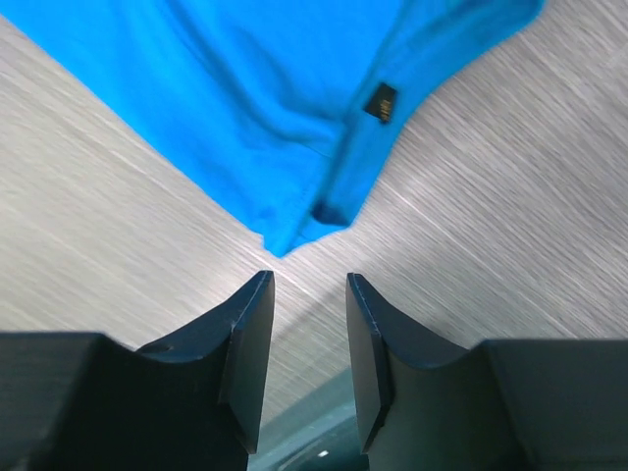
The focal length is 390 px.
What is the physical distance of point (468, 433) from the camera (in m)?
0.041

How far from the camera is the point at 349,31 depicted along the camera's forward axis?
18.9 centimetres

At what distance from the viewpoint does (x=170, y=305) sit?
0.281 meters

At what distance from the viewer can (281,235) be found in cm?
23.1

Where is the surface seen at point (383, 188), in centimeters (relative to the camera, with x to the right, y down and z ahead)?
(4.0, -2.7, 22.6)

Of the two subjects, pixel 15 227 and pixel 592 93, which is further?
pixel 15 227

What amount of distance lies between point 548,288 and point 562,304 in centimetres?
1.6

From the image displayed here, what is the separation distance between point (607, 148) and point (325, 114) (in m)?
0.152

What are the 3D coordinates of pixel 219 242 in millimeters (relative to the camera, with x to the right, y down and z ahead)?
(-64, 5, 254)

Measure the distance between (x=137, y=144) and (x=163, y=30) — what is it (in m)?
0.068

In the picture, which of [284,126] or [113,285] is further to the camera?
[113,285]

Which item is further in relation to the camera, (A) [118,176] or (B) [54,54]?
(A) [118,176]

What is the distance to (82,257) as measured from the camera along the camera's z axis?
0.892 feet

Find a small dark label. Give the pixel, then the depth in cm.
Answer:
(383, 101), 20.0 cm

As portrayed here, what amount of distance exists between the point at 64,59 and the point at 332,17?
14.9 cm

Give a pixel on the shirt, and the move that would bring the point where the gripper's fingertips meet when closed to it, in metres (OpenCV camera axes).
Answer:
[245, 88], offset (-0.034, -0.096, 0.055)

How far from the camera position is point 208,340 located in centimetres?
7.9

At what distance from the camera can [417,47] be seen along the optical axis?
18.8 cm

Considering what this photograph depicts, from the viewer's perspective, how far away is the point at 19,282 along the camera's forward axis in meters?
0.288
